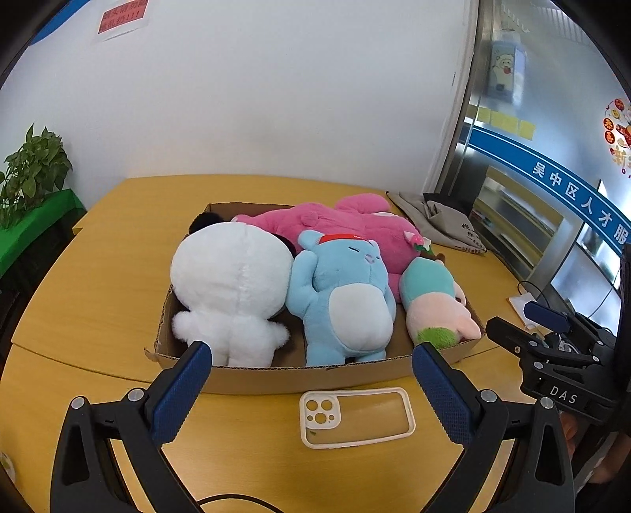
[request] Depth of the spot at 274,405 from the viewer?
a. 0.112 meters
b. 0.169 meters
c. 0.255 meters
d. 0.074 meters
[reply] c.
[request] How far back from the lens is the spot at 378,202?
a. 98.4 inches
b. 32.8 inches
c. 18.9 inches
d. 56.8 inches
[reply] c.
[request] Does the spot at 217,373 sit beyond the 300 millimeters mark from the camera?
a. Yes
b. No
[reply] b.
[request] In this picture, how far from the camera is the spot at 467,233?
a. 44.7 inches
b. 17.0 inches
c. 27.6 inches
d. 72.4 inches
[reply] c.
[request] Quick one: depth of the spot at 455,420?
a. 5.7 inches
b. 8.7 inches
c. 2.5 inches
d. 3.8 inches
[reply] c.
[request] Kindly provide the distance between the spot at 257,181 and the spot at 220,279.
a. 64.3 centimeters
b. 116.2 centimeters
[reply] a.
